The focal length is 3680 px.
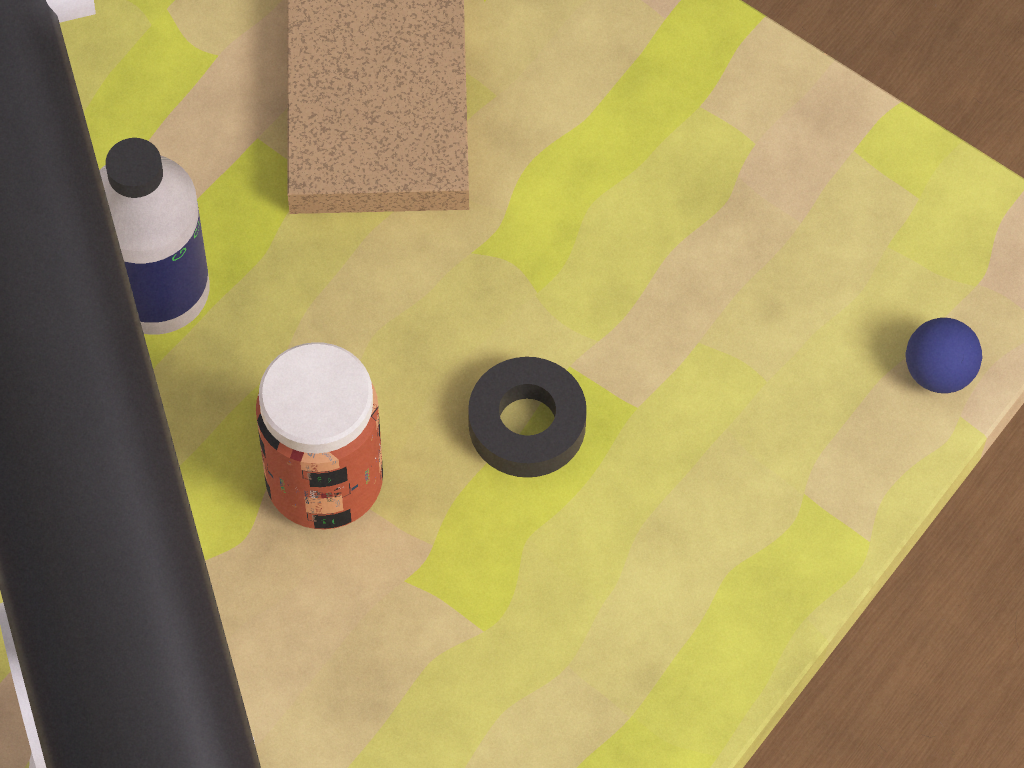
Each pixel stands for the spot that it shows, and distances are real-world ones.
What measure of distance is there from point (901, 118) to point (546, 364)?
0.889ft

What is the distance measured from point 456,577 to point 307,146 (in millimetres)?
275

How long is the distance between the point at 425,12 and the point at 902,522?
41.6cm

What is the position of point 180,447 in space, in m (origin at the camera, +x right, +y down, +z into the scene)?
(-0.186, 0.036, 2.067)

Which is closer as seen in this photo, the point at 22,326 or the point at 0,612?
the point at 22,326

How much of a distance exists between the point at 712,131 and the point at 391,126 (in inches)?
7.45

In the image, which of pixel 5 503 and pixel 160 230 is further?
pixel 160 230

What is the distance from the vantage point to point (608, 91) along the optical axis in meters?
2.170

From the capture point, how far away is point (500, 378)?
2066 mm

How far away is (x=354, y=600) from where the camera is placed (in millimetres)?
2027

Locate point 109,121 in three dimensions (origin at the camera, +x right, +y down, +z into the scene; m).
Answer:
(-0.236, -0.154, 2.160)

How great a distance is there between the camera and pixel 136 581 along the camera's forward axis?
1.251 m

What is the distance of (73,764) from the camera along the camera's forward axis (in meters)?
1.247

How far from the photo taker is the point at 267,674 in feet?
6.586

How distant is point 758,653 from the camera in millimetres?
2014

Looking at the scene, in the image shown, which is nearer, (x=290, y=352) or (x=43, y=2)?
(x=43, y=2)

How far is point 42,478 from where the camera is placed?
125.7 cm
